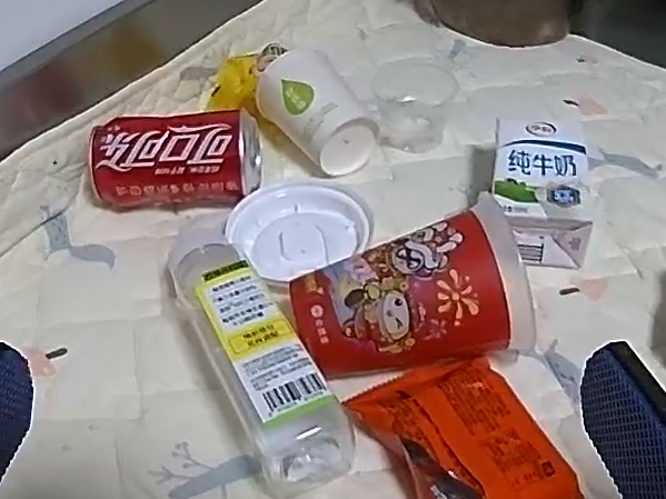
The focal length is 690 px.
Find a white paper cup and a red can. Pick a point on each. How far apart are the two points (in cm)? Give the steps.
White paper cup: at (302, 97), depth ≈ 48.9 cm
Red can: at (142, 157), depth ≈ 44.2 cm
Offset in the image plane ≈ 11.3 cm
Depth offset = 48.9 − 44.2 = 4.7 cm
Straight-line distance = √(offset in the image plane² + depth offset²) = √(11.3² + 4.7²) = 12.2 cm
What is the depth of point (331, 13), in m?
0.696
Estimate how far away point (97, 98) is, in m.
0.499
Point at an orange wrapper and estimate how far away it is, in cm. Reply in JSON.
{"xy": [481, 468], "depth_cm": 27.9}
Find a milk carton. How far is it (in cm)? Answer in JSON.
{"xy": [544, 162], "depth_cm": 43.3}
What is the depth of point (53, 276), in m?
0.429
